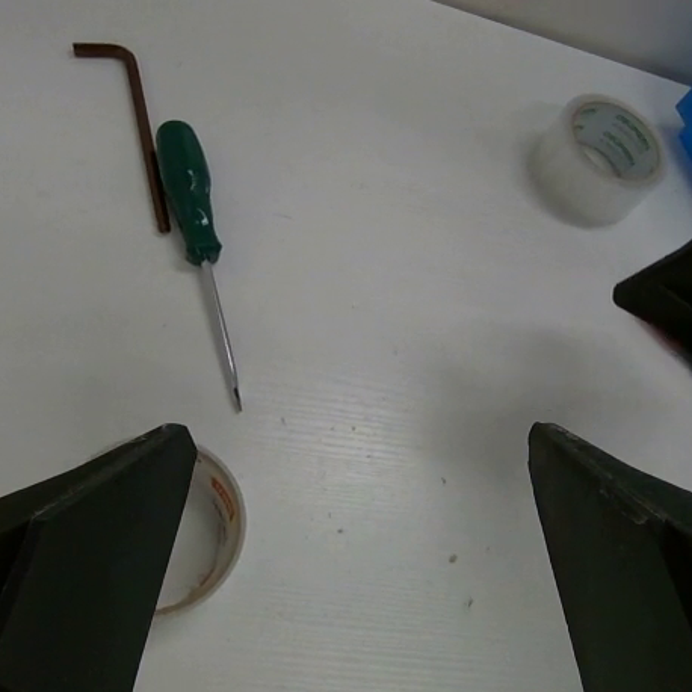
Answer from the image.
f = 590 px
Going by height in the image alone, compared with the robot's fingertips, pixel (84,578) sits lower.
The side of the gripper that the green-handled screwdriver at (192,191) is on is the left.
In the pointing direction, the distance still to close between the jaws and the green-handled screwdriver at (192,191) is 23.8 centimeters.
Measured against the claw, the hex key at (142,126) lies left.
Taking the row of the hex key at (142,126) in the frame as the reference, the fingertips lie below it.
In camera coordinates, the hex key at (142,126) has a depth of 39.9 centimeters.
